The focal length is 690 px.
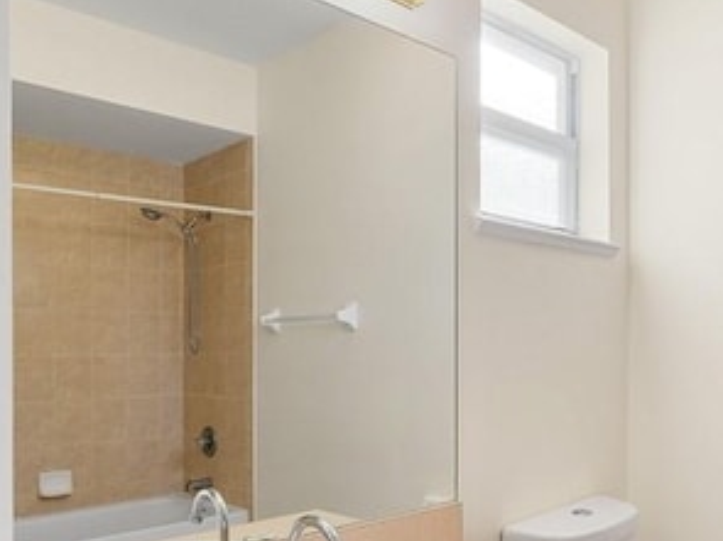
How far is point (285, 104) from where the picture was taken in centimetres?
147

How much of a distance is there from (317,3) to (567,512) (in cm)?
137

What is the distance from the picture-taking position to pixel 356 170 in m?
1.57

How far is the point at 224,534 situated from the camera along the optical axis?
125cm

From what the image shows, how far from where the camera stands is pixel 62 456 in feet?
3.72

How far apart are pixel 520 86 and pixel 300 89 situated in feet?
2.92

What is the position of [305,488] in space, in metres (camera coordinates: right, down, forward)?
(-0.11, 0.45, 1.40)

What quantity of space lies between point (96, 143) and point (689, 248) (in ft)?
5.38

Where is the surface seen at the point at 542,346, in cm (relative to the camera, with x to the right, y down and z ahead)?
(50, 21, 185)

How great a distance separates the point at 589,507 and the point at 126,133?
1460 mm

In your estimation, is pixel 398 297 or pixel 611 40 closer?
pixel 398 297

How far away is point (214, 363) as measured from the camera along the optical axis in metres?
1.32

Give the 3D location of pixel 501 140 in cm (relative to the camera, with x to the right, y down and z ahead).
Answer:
(41, -36, 203)

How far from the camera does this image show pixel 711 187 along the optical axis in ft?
6.56

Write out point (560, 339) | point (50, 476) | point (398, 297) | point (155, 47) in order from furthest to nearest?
1. point (560, 339)
2. point (398, 297)
3. point (155, 47)
4. point (50, 476)

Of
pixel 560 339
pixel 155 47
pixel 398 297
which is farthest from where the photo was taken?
pixel 560 339

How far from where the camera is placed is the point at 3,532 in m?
0.41

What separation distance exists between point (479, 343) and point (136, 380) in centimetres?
82

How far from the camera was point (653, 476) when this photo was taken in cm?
203

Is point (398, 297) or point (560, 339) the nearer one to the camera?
point (398, 297)

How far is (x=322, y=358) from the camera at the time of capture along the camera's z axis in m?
1.47

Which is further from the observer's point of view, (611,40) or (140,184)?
(611,40)

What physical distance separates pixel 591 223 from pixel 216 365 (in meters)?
1.35
